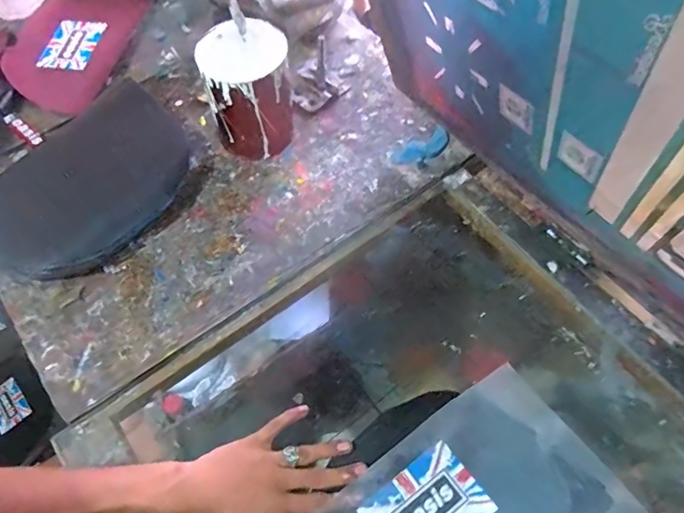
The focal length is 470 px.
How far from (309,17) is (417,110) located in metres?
0.235

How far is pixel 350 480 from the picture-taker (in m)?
0.451

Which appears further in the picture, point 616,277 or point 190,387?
point 190,387

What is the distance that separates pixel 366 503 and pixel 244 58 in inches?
21.62

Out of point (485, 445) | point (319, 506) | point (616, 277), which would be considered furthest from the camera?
point (616, 277)

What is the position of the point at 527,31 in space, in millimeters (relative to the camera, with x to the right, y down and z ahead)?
(124, -152, 344)

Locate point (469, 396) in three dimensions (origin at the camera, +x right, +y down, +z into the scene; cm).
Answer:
(13.3, 15.0, 50.3)

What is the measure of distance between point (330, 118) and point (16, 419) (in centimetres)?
108.8

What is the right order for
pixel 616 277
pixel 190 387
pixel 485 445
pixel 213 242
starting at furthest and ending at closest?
1. pixel 190 387
2. pixel 213 242
3. pixel 616 277
4. pixel 485 445

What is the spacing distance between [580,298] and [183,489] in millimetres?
490

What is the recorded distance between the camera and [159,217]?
62.1cm

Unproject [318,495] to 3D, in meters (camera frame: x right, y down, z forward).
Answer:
(-0.023, 0.230, 0.441)

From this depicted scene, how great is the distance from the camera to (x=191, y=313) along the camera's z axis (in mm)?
553

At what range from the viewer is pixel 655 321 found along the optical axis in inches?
22.38

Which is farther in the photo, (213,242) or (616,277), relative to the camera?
(213,242)

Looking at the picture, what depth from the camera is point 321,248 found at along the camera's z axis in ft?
1.988

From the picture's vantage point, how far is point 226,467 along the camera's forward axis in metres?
0.437

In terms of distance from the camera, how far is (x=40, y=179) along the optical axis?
0.629 meters

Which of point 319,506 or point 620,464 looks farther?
point 620,464

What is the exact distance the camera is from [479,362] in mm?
531

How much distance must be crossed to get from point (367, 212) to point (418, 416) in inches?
10.66

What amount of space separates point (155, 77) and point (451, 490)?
2.373 feet

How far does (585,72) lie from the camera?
0.326m
